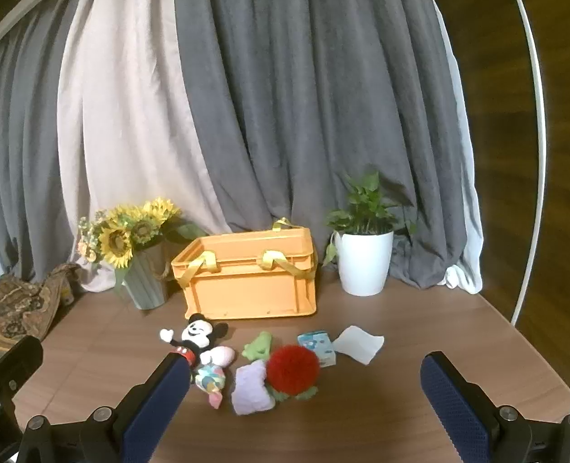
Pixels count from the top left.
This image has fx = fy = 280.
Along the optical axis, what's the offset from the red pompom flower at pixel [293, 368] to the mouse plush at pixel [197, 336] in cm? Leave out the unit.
11.0
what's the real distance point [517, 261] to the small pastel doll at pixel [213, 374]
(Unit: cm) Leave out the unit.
60.5
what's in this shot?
A wooden surface with soft toys and small items in front of an orange bin, with flowers and a potted plant on either side and curtains behind.
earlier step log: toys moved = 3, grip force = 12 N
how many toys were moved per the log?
3 toys
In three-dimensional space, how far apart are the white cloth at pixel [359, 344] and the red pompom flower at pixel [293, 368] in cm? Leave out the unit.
15.7
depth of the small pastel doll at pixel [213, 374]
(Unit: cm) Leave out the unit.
36.4
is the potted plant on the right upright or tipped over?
upright
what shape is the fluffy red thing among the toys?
It's round, like a ball.
